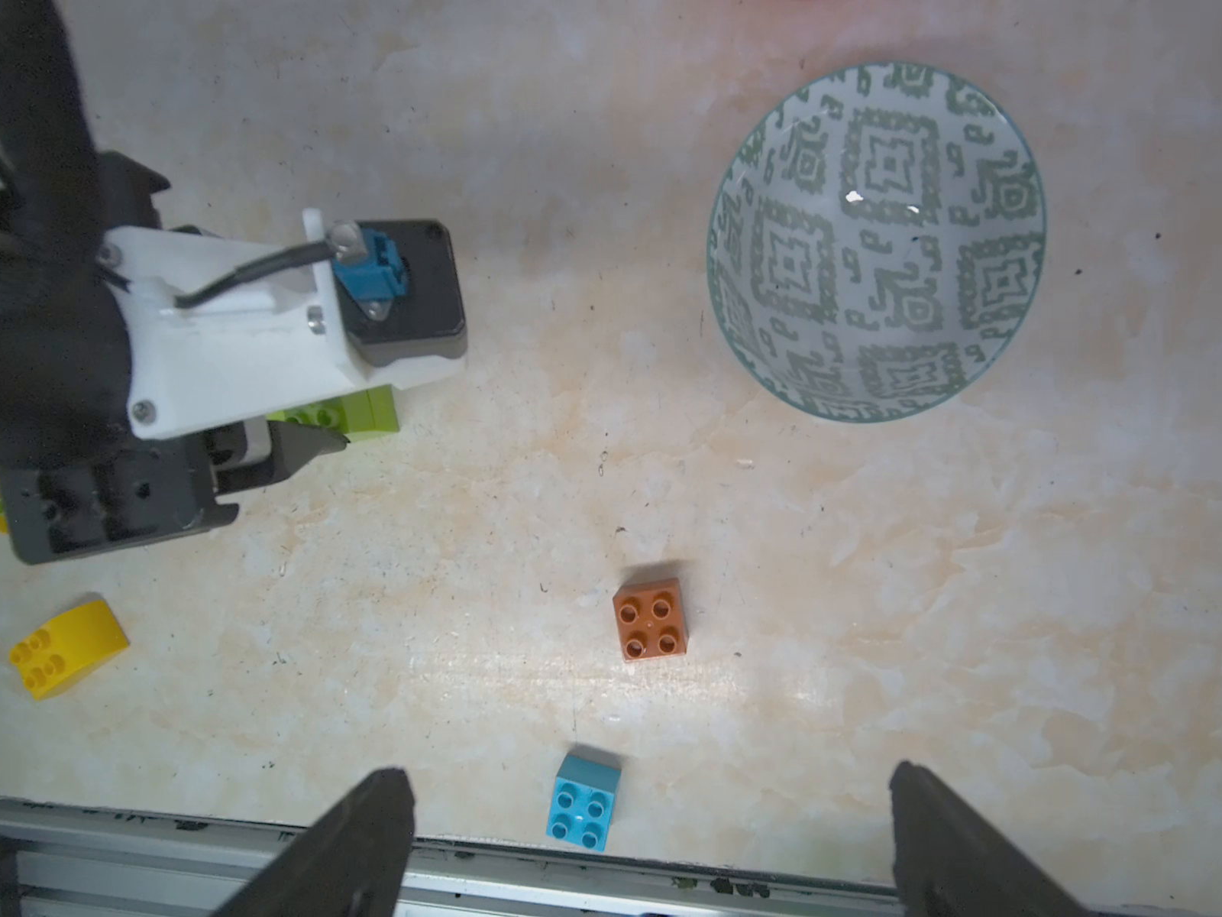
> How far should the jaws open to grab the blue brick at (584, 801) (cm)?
3.2 cm
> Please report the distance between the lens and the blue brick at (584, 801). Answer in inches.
10.3 in
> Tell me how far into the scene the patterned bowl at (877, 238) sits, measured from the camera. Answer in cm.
21.5 cm
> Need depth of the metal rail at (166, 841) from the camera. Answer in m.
0.321 m
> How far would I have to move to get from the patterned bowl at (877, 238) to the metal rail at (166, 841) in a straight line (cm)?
51.3 cm
